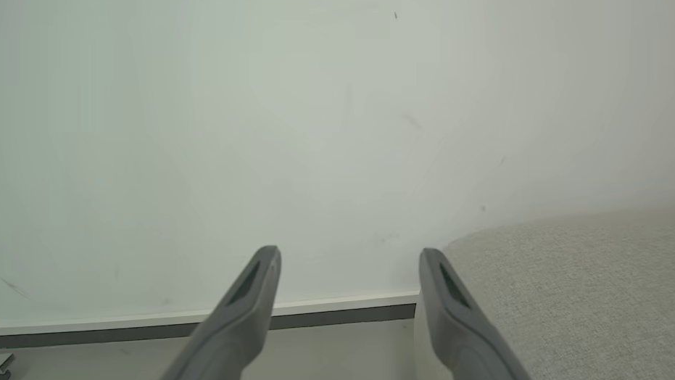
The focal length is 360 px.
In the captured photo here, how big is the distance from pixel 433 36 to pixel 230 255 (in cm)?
54.4

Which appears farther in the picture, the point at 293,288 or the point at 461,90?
the point at 293,288

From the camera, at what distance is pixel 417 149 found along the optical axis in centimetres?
63.4

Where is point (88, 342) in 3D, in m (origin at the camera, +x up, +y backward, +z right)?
(-0.360, -0.818, -0.591)

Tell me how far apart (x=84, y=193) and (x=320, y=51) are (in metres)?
0.515

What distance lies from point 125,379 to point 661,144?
1.132 m

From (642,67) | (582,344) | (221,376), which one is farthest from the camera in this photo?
(642,67)

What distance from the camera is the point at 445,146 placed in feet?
2.065

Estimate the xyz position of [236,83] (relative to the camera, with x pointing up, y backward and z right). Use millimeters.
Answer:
(170, -608, -163)

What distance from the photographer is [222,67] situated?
1.970ft

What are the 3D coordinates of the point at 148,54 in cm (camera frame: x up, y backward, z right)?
(21.2, -59.8, -29.6)

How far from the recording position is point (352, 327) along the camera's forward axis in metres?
0.767

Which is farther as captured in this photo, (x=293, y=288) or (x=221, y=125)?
(x=293, y=288)

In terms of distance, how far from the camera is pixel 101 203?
0.695 m

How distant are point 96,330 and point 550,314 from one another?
3.027ft

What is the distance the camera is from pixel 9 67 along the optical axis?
2.013 feet

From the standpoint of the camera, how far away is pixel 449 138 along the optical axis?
62.4 centimetres

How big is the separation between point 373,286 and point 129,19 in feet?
2.066

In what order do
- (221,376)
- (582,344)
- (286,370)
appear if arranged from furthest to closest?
(286,370) → (582,344) → (221,376)

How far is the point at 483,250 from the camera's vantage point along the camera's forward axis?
1.296ft

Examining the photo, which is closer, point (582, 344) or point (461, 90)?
point (582, 344)

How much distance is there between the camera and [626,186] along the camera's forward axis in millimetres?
639

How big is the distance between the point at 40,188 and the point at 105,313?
303 millimetres
